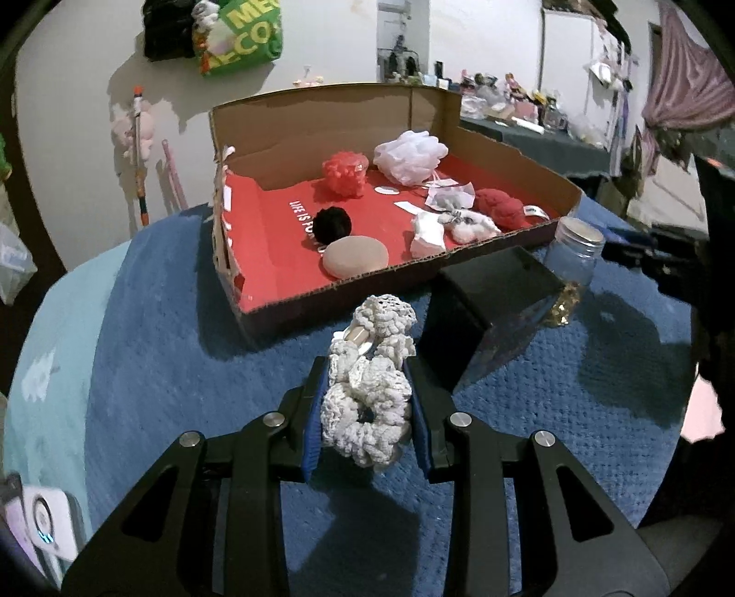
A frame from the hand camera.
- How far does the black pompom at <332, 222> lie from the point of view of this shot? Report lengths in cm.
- Maybe 23.9 centimeters.
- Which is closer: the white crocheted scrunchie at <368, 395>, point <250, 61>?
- It's the white crocheted scrunchie at <368, 395>.
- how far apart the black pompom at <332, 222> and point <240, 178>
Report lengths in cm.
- Close to 17.1 centimeters.
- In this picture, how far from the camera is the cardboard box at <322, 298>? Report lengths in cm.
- I'd estimate 16.6 centimeters.
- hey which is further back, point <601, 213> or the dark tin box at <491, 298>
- Point <601, 213> is more distant.
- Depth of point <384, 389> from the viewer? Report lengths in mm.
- It's about 96 millimeters away.
